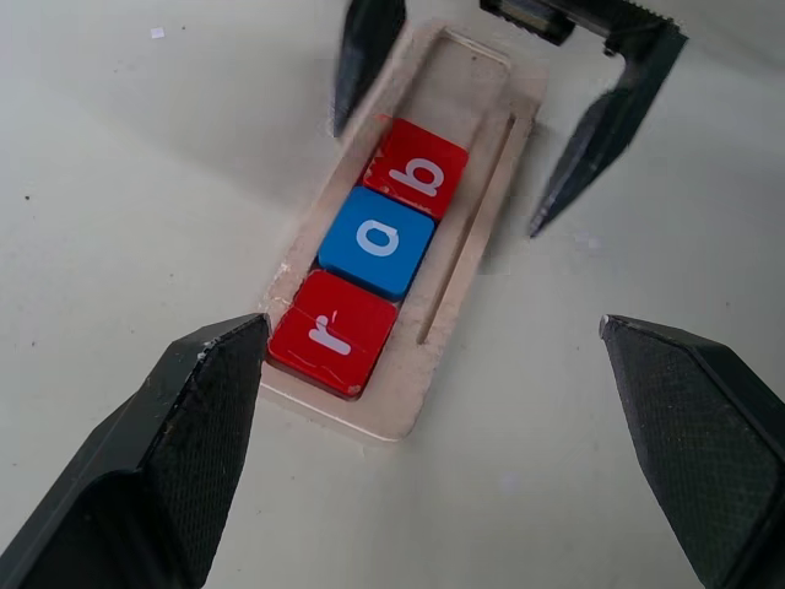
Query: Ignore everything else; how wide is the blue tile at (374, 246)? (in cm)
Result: 3.1 cm
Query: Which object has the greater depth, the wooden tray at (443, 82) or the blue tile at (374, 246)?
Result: the wooden tray
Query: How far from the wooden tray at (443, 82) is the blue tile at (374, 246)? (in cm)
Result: 8.3 cm
